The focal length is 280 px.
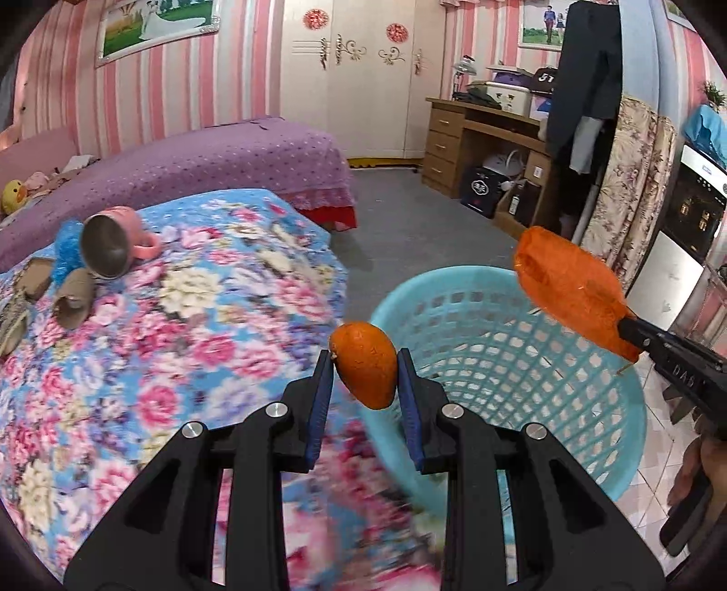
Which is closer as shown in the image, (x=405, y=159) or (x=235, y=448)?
(x=235, y=448)

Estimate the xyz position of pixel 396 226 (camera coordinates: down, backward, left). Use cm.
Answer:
(-33.6, -147.2, -17.7)

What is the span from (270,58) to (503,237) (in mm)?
2590

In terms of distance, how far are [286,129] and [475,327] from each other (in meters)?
1.24

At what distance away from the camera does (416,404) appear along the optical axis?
8.2 cm

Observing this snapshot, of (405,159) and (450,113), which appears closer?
(450,113)

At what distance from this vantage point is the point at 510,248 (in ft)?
4.58

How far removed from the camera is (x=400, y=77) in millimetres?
2013

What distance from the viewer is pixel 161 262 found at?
243mm

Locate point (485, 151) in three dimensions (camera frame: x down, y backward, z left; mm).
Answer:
(-1010, -1738, -893)

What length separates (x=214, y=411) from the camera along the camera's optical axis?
0.13 metres

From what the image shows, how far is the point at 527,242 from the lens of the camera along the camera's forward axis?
0.20 meters

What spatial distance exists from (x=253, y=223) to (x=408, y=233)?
1181 mm

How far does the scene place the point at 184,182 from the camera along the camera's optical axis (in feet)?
2.46

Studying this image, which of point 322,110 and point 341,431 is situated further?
point 322,110

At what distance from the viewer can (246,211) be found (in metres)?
0.33

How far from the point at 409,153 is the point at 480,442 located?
9.389 feet

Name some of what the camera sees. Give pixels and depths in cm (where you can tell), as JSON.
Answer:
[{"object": "light blue plastic basket", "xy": [522, 363], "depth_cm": 28.7}, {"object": "wooden desk", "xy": [481, 145], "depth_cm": 170.5}, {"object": "purple bed", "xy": [204, 159], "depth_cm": 77.0}, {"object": "blue crumpled scrap", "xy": [68, 252]}, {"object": "pink mug", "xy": [113, 247]}]
